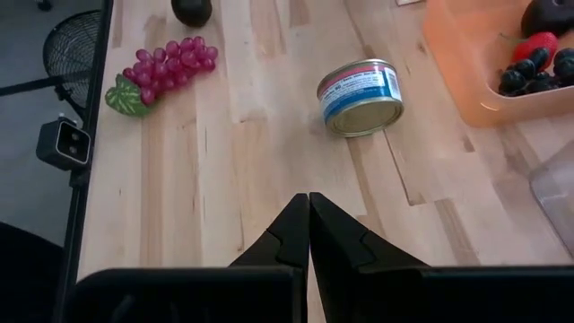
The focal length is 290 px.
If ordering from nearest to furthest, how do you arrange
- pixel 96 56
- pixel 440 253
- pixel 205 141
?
pixel 440 253
pixel 205 141
pixel 96 56

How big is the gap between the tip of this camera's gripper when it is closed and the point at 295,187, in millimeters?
215

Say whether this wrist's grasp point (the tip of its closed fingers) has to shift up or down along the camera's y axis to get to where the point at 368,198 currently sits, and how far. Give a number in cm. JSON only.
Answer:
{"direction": "down", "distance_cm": 2.2}

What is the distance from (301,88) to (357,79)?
115 millimetres

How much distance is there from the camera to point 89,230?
13.17 inches

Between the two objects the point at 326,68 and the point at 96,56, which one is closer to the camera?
the point at 326,68

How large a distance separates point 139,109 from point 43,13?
2.323 m

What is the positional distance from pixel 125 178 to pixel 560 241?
18.23 inches

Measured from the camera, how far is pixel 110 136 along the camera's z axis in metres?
0.384

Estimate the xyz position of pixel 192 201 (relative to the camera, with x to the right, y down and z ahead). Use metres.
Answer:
(-0.106, 0.047, 0.333)

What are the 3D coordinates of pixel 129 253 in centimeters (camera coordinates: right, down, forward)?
(-17.0, 10.2, 31.8)

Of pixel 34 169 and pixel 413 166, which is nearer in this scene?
pixel 413 166

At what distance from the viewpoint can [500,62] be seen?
35.3cm

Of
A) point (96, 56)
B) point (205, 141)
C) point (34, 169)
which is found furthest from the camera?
point (34, 169)

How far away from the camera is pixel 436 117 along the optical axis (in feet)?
1.105

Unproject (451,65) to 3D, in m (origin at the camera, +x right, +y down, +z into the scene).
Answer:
(0.187, -0.107, 0.327)

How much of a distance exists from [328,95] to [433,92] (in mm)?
149

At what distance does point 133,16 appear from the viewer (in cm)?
48.0

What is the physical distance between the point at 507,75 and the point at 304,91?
22.0 cm

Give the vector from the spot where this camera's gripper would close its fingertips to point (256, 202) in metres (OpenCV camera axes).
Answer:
(-0.043, 0.027, 0.214)

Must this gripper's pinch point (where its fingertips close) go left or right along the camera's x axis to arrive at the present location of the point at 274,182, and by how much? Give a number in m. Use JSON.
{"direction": "left", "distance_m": 0.022}

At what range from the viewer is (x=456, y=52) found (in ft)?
1.021

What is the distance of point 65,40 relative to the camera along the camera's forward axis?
973 mm

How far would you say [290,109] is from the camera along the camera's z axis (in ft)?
1.202

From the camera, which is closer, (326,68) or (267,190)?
(267,190)

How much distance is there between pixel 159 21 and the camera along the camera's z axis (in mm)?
465

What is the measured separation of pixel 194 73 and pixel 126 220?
20.8 cm
